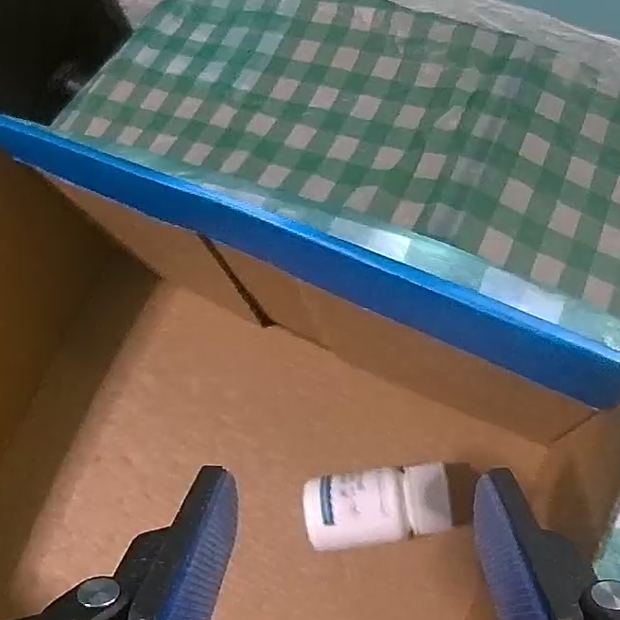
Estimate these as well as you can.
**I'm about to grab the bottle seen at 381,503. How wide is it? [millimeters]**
27 mm

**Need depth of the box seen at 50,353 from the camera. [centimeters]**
25.1 cm

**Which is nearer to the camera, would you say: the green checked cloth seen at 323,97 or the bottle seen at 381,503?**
the bottle

